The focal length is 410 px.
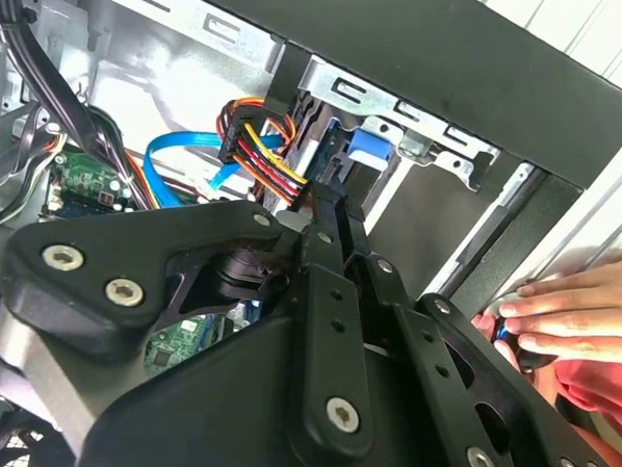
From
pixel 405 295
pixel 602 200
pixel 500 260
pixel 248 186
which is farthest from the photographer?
pixel 602 200

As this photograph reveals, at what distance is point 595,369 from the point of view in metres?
0.577

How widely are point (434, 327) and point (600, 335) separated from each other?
342 mm

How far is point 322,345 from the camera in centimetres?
7.4

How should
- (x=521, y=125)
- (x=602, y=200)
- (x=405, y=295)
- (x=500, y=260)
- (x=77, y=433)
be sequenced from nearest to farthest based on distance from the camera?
(x=77, y=433) < (x=405, y=295) < (x=521, y=125) < (x=500, y=260) < (x=602, y=200)

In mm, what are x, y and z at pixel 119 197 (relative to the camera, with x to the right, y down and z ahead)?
(-152, -29, 322)

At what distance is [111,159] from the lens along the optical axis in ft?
0.811

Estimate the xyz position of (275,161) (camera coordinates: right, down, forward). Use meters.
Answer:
(-0.014, -0.029, 0.166)

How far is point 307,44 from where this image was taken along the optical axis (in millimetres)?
134

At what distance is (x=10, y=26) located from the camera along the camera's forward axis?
15.7 centimetres

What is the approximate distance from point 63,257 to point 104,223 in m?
0.013

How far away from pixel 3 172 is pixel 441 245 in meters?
0.251

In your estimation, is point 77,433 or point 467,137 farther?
point 467,137

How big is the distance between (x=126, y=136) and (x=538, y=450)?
32.5 centimetres

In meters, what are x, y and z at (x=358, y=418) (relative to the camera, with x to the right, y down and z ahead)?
(0.007, 0.029, 0.064)

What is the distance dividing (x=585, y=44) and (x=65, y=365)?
1.243ft

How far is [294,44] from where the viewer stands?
0.135 meters

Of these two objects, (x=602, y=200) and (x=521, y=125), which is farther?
(x=602, y=200)

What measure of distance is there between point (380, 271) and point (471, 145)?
7.1 cm

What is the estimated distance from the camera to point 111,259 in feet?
0.238

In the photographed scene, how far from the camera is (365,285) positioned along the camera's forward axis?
118 millimetres

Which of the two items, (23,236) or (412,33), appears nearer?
(23,236)

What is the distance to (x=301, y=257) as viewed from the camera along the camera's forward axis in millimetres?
106
